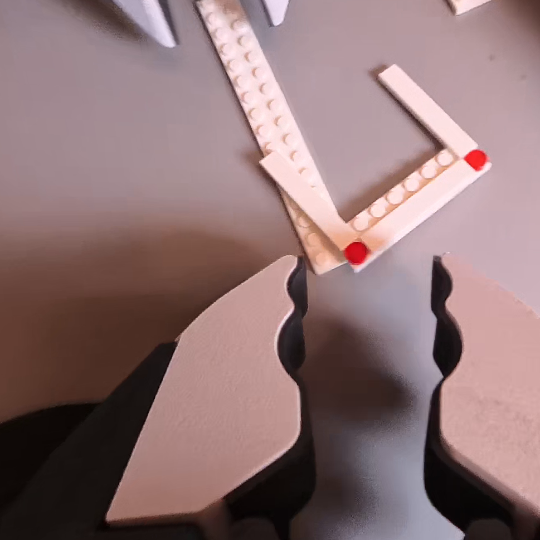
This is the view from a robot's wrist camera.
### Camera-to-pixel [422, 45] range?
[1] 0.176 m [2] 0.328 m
1

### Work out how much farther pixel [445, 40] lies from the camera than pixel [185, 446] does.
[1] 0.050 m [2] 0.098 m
2

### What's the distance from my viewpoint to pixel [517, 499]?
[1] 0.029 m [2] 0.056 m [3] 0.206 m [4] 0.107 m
2

